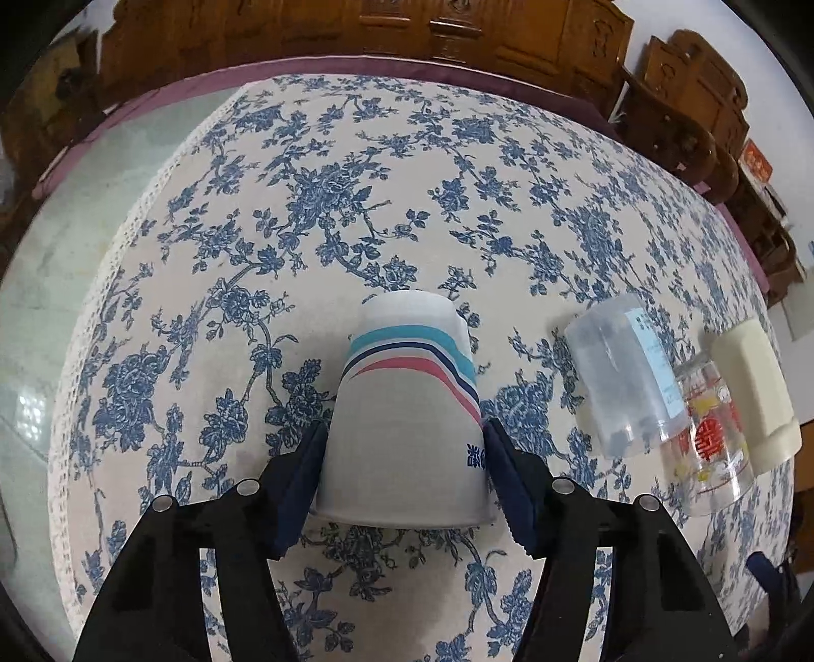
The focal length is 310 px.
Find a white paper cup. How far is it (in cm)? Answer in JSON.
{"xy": [402, 463], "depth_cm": 8.8}
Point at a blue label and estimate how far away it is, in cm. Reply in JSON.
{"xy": [640, 320], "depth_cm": 13.2}
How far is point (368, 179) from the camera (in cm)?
21.9
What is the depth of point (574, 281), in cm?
20.5
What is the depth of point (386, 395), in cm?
10.0
